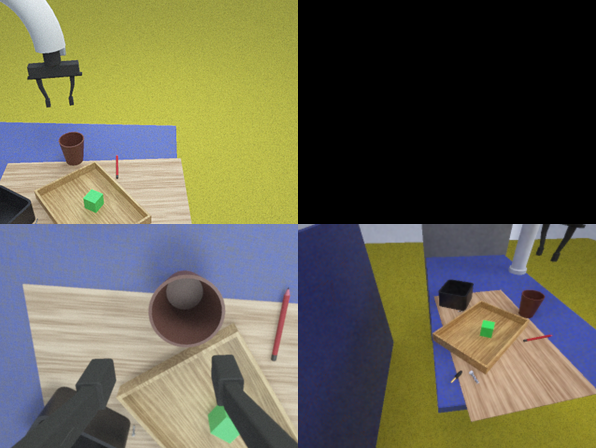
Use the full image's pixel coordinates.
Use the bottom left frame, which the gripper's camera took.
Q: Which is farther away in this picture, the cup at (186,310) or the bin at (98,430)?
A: the bin
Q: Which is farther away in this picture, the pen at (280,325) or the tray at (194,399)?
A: the tray
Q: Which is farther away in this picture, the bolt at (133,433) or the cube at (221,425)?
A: the bolt
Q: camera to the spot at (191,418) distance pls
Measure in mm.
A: 372mm
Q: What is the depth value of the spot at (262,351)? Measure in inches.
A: 12.4in
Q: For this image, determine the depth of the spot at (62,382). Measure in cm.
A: 36.9cm
